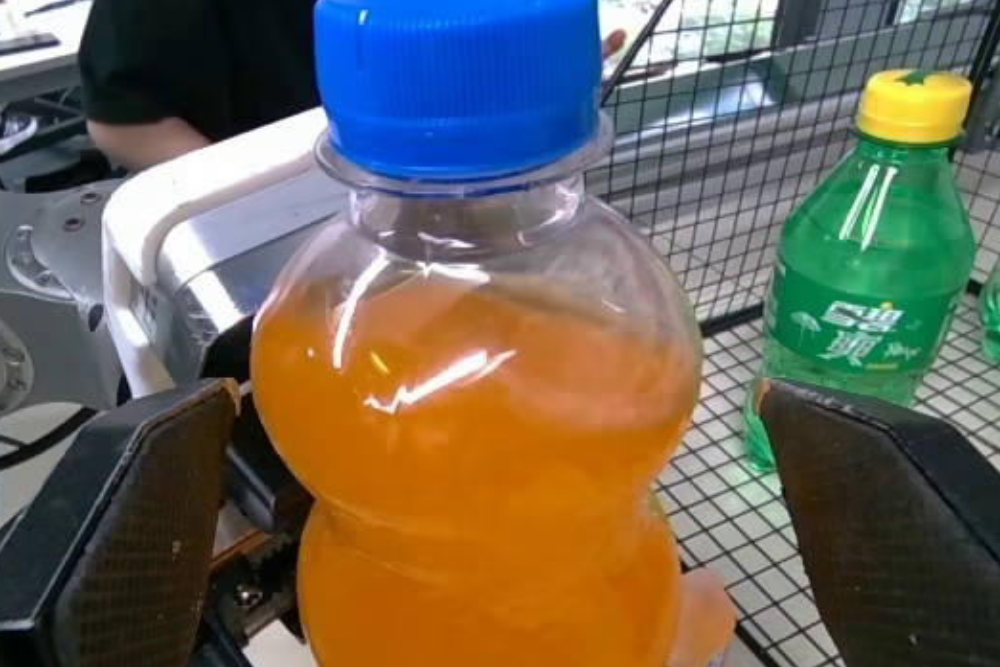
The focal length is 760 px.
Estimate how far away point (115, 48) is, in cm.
71.8
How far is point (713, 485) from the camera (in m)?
0.316
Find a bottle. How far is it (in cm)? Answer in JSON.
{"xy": [477, 459], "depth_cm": 8.0}
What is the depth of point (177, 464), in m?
0.080
